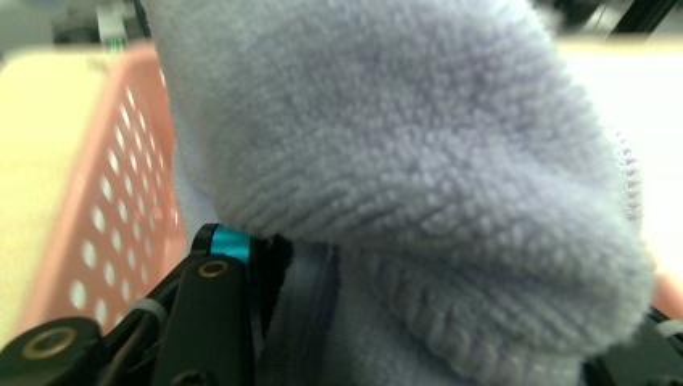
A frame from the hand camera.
Q: Checking: how far is the point at (239, 254) from my camera right now (centimeters)?
A: 8.3 cm
Q: Which is further into the scene, the point at (95, 60) or the point at (335, 123)?
A: the point at (95, 60)
Q: How far apart are the point at (192, 261) and the point at (95, 60) in real space, point to point (centimeters)?
A: 36.6 cm
